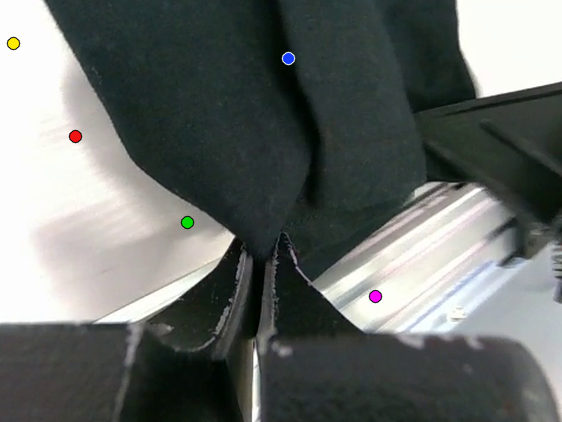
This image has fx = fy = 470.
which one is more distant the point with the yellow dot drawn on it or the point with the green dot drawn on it the point with the green dot drawn on it
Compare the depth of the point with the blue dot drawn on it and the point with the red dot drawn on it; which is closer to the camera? the point with the red dot drawn on it
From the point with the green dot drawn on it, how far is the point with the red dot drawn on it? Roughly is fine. 0.05 metres
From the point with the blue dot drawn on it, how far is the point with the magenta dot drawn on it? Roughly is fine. 0.15 metres
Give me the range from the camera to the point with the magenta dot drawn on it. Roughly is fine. 0.27 metres
